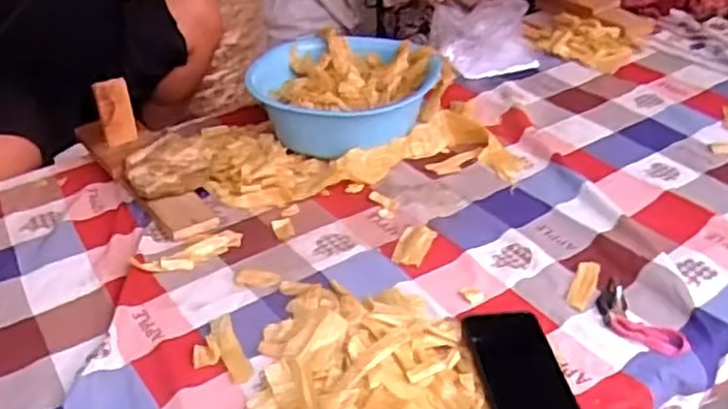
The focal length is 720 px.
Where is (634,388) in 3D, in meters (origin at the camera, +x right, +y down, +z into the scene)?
(0.247, 0.169, 0.658)

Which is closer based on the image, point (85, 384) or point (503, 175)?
point (85, 384)

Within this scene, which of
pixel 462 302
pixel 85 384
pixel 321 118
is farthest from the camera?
pixel 321 118

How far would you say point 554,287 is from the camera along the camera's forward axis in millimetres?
769

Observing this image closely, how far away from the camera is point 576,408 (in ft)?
2.104

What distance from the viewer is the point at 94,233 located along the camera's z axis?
87.6 cm

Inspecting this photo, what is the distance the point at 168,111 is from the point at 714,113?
104.3 cm

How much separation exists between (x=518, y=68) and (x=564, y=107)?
0.121m

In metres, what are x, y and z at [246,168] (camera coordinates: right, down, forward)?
(-0.156, -0.047, 0.959)

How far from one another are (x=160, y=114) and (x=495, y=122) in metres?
0.773

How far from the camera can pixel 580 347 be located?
699mm

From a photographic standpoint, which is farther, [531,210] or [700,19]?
[700,19]

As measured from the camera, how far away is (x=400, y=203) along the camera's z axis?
908 millimetres

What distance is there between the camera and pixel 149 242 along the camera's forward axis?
2.800ft

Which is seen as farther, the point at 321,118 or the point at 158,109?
the point at 158,109

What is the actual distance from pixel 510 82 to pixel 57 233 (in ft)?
2.356

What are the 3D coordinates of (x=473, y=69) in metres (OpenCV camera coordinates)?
(0.180, -0.223, 1.189)

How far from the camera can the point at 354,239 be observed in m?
0.865

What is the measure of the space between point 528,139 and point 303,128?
12.41 inches

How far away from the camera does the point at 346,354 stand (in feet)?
2.243

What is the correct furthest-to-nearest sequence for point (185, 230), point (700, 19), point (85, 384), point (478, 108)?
point (700, 19) > point (478, 108) > point (185, 230) > point (85, 384)

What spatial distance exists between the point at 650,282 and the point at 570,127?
34.6cm

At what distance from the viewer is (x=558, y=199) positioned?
0.896 metres
